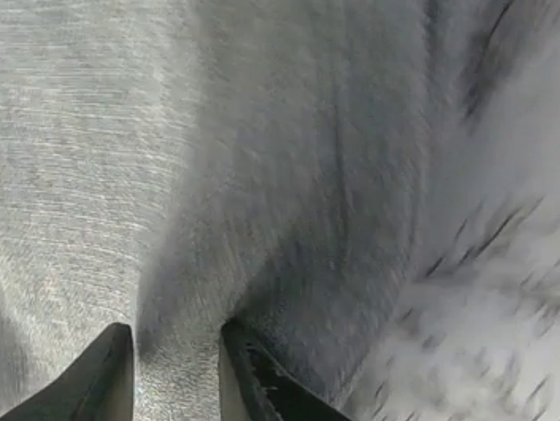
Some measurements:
Could you check if the spot at pixel (161, 0) is closer to the camera than 6 centimetres?
Options: Yes | No

No

Could you check if the spot at pixel (508, 382) is closer to the camera than 20 centimetres?
Options: No | Yes

Yes

Could you check if the spot at pixel (49, 191) is closer to the camera than 7 centimetres?
Options: Yes | No

No

Could you check if the spot at pixel (319, 405) is closer to the camera than 4.2 centimetres?
Options: No | Yes

No

